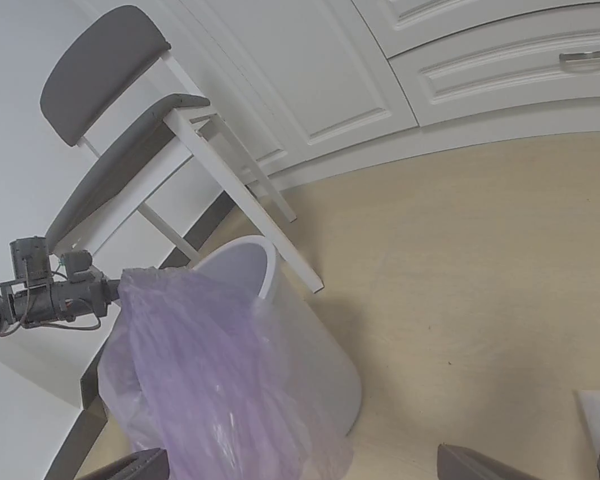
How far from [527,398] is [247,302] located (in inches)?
12.27

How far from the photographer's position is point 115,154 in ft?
1.318

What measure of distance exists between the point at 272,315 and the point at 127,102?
1350 mm

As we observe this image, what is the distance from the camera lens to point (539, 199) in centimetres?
42.8

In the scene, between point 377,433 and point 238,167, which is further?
point 238,167

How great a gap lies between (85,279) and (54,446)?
78.8 centimetres

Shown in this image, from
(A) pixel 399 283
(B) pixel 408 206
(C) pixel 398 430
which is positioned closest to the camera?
(C) pixel 398 430

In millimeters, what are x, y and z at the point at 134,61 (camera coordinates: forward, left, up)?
(636, 401, 463)

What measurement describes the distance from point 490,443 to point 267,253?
307 millimetres

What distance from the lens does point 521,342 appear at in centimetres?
28.5

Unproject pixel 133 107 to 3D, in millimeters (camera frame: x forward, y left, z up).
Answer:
(1161, 712, 606)

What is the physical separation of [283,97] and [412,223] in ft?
1.770

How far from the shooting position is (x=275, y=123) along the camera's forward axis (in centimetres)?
93.5

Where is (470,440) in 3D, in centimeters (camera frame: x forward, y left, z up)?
(23.7, -18.7, -20.5)

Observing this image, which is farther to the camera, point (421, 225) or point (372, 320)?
point (421, 225)

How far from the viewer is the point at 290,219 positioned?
920mm

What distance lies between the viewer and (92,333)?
966 mm

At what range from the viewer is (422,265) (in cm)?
47.9

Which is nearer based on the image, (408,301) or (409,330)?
(409,330)

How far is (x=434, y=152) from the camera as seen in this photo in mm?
745

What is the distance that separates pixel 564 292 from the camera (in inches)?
11.53

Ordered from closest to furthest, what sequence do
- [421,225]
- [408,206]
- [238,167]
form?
1. [421,225]
2. [408,206]
3. [238,167]

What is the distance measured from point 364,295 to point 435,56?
52.4cm
